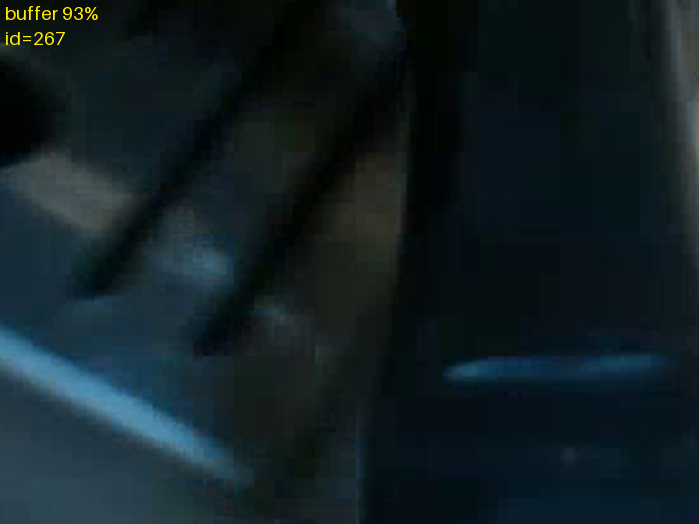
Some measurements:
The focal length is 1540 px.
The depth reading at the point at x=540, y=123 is 11.6cm.
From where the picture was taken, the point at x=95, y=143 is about 20.2cm away.
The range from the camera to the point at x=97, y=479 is 17.9cm.
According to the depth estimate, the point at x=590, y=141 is 11.4cm from the camera.
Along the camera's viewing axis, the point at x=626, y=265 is 10.6cm out.
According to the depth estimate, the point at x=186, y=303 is 19.0cm from the camera.
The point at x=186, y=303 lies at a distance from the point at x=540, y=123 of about 8.2cm.
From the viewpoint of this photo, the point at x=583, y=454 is 9.8cm away.
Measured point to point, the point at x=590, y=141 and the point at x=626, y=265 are 1.2cm apart.
